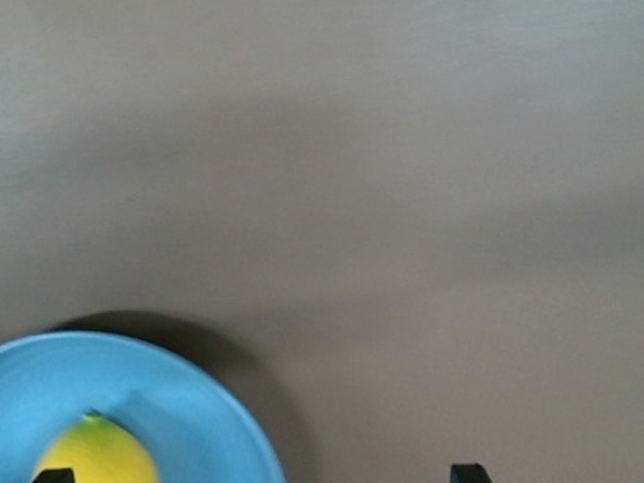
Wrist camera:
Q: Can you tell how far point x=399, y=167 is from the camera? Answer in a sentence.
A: It's about 0.299 meters away.
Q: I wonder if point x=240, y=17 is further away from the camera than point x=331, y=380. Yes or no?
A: no
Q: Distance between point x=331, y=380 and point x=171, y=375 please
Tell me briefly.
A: 0.082 meters or so.
